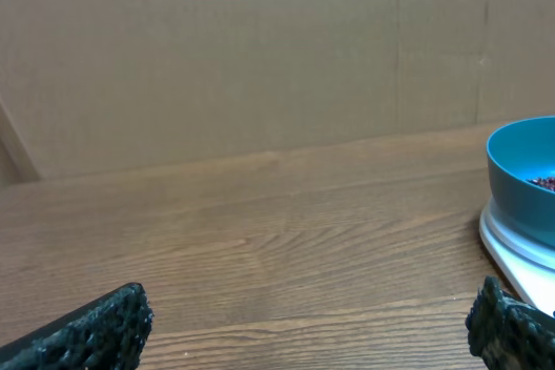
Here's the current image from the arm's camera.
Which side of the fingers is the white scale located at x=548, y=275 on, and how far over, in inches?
7.5 inches right
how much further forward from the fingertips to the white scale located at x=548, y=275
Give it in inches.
5.7 inches
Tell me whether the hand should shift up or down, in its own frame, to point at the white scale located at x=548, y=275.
down
